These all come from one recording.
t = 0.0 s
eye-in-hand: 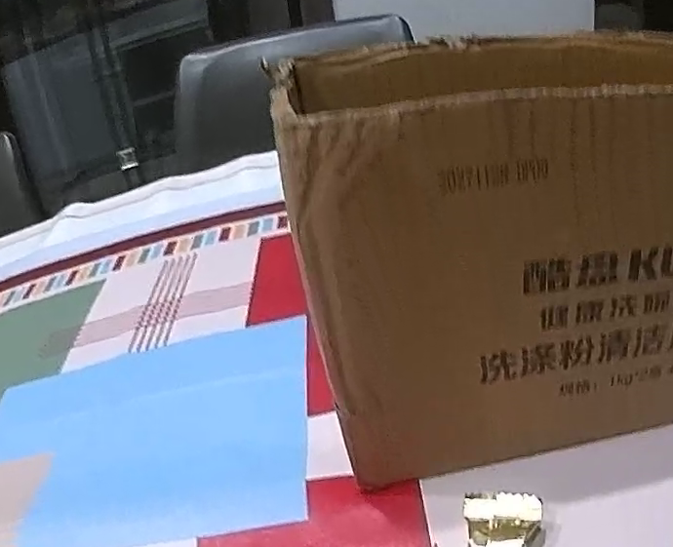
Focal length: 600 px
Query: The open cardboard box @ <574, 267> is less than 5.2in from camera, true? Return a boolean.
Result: False
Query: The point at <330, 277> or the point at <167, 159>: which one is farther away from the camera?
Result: It would be the point at <167, 159>.
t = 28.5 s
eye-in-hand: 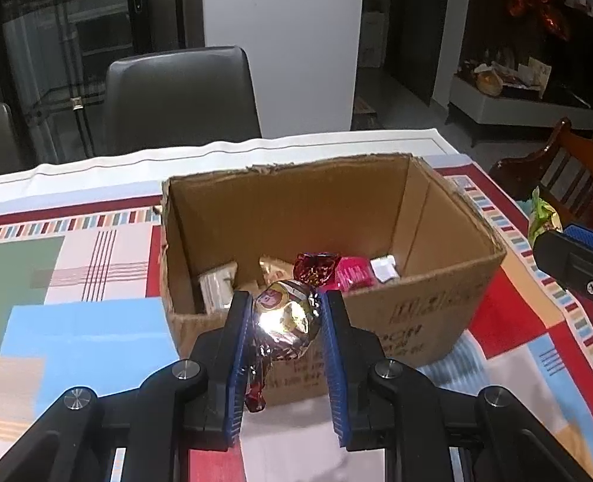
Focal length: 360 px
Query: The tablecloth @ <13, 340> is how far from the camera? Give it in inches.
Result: That's 12.2in.
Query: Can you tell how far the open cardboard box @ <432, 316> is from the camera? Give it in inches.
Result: 9.7in or so.
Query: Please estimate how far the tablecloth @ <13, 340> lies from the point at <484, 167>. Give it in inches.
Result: 91.0in
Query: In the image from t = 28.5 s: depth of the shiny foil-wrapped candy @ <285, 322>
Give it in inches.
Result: Looks like 4.2in.
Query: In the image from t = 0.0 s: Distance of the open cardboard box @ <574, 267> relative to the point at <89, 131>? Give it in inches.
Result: The distance is about 62.4in.
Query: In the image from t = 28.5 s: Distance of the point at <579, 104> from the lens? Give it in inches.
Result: I'd estimate 83.7in.
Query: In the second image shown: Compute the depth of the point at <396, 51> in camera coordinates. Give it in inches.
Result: 119.3in.
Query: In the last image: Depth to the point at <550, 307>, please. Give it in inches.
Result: It's roughly 14.6in from the lens.
